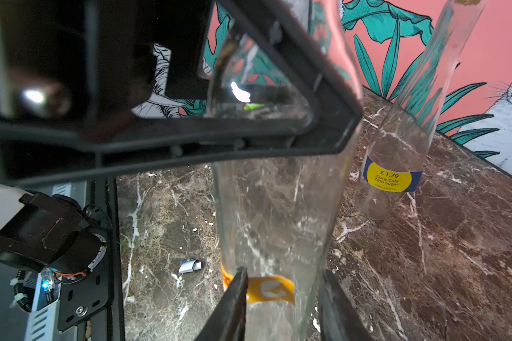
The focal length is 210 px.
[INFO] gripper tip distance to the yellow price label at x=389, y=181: 0.246 meters.
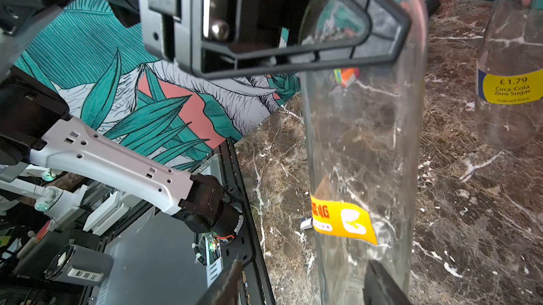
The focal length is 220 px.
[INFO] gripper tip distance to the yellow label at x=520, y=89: 0.307 meters.
